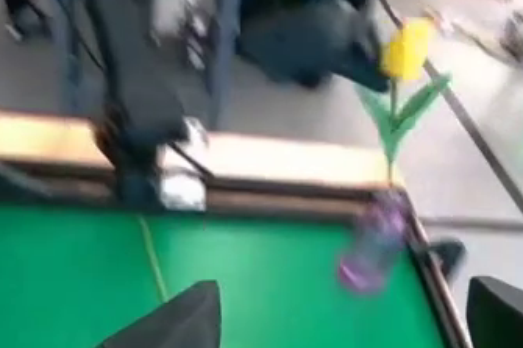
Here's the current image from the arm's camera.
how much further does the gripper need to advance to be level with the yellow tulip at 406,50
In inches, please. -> 13.1 inches.
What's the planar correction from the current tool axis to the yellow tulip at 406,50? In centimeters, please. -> 8.4 centimeters to the right, then 3.9 centimeters up.
